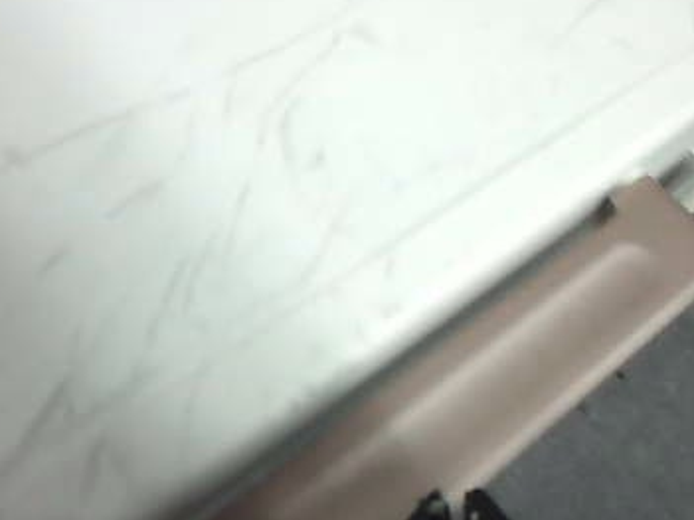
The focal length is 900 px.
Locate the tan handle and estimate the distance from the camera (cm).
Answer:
(404,461), 14.7 cm

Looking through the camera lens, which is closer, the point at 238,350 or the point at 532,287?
the point at 238,350

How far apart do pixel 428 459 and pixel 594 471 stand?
0.230m

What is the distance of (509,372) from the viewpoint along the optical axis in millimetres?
157

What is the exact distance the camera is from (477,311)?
0.162m

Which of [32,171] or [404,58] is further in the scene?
[404,58]

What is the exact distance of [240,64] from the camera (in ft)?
0.532

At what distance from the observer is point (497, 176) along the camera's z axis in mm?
159

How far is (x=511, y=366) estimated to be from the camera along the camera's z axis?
0.158 metres

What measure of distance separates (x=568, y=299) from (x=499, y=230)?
23 millimetres

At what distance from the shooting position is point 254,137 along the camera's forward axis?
0.156 meters

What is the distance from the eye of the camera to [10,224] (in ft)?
0.466

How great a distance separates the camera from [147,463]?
128 mm

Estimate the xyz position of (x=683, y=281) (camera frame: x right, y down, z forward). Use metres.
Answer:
(0.066, 0.004, 0.170)

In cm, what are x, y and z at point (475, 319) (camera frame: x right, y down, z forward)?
(2.3, 1.1, 16.2)

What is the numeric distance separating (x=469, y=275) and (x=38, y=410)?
0.069m

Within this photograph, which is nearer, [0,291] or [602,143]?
[0,291]

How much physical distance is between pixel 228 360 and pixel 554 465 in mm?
249
